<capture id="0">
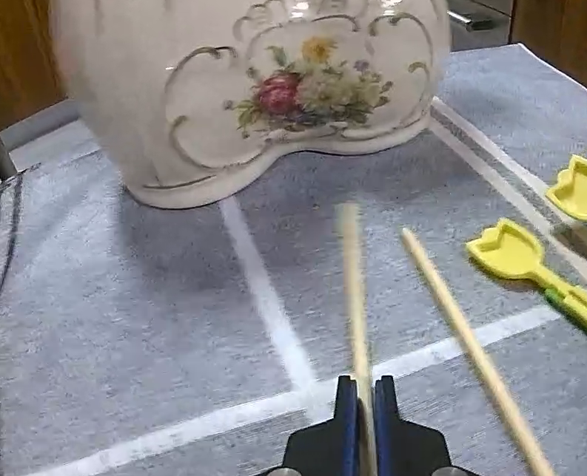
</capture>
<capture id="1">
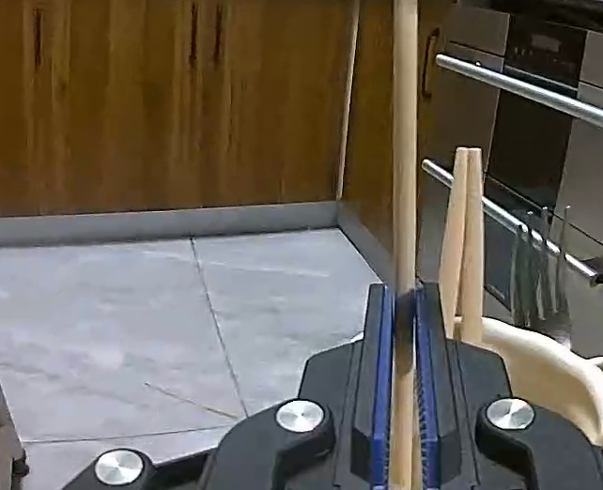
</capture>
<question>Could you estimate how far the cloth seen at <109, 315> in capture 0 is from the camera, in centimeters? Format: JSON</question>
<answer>{"result_cm": 16.1}</answer>
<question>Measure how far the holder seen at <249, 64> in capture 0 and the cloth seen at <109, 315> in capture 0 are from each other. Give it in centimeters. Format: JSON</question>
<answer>{"result_cm": 10.6}</answer>
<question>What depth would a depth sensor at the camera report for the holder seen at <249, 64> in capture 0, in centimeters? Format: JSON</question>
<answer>{"result_cm": 15.9}</answer>
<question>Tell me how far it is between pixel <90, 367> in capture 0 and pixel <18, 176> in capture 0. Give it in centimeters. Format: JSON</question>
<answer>{"result_cm": 16.1}</answer>
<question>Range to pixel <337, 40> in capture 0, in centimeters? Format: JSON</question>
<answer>{"result_cm": 16.5}</answer>
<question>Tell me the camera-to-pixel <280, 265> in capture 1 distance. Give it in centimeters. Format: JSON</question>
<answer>{"result_cm": 152.8}</answer>
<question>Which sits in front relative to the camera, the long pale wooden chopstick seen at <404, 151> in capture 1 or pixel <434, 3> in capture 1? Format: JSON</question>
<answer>{"result": "long pale wooden chopstick seen at <404, 151> in capture 1"}</answer>
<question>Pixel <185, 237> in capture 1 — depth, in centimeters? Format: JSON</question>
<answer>{"result_cm": 161.4}</answer>
